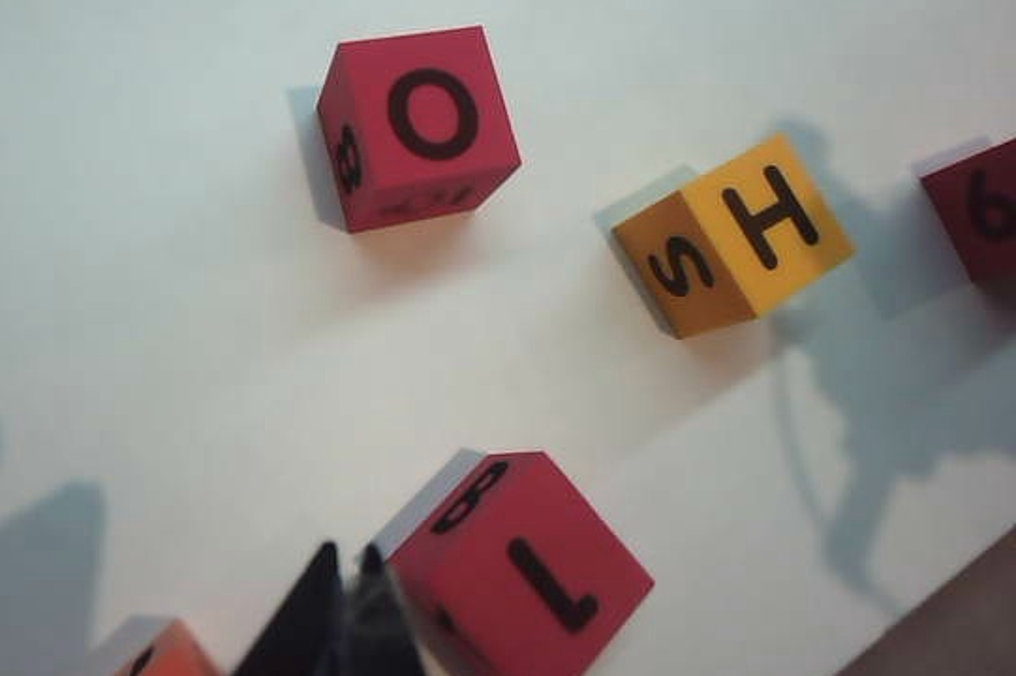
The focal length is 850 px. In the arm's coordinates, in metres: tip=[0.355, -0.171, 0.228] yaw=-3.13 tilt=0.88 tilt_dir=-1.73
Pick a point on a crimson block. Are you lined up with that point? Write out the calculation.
Crimson block: pixel (971, 192)
Spot straight below the gripper: (270, 560)
Error right in the picture ~ 0.277 m
Error up in the picture ~ 0.152 m
Picture right, in the arm's axes = (cos(yaw), sin(yaw)) = (cos(-3.13), sin(-3.13)) = (-1.000, -0.012)
Picture up, in the arm's axes = (-sin(yaw), cos(yaw)) = (0.012, -1.000)
Move = error right * picture right + error up * picture up = 0.277 * (-1.000, -0.012) + 0.152 * (0.012, -1.000) = (-0.275, -0.155) m
New position = tip + move = (0.355, -0.171) + (-0.275, -0.155) = (0.080, -0.326) m
Length of the move = sqrt((-0.275)**2 + (-0.155)**2) = 0.316 m
Lined up (within 0.02 m)? 0.316 >= 0.02, so no
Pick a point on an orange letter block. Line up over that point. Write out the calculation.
Orange letter block: pixel (746, 235)
Spot straight below the gripper: (270, 560)
Error right in the picture ~ 0.147 m
Error up in the picture ~ 0.107 m
Picture right, in the arm's axes = (cos(yaw), sin(yaw)) = (cos(-3.13), sin(-3.13)) = (-1.000, -0.012)
Picture up, in the arm's axes = (-sin(yaw), cos(yaw)) = (0.012, -1.000)
Move = error right * picture right + error up * picture up = 0.147 * (-1.000, -0.012) + 0.107 * (0.012, -1.000) = (-0.146, -0.109) m
New position = tip + move = (0.355, -0.171) + (-0.146, -0.109) = (0.209, -0.280) m
Length of the move = sqrt((-0.146)**2 + (-0.109)**2) = 0.182 m
Lined up already (within 0.02 m)? 0.182 >= 0.02, so no
